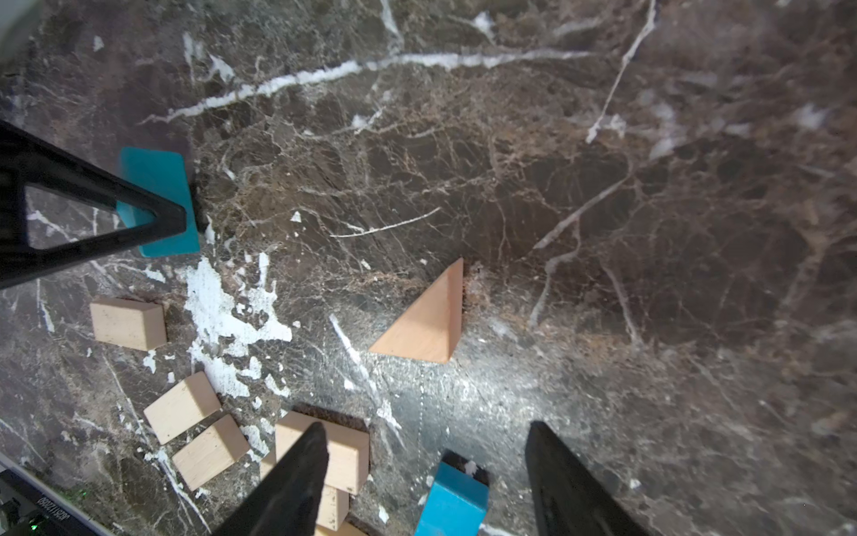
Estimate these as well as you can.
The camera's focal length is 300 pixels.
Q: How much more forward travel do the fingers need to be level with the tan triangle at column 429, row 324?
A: 4.4cm
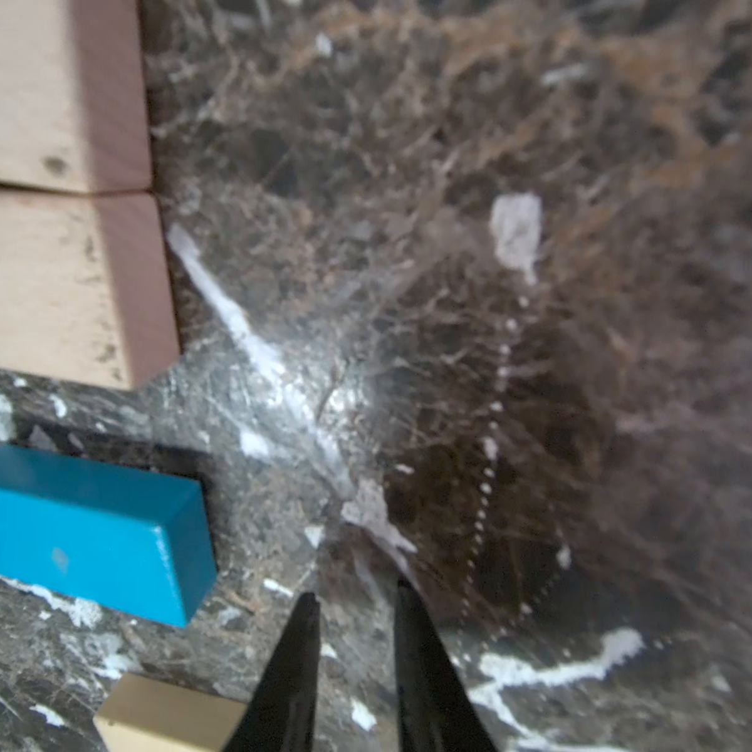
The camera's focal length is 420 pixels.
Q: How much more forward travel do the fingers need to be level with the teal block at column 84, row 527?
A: 0.6cm
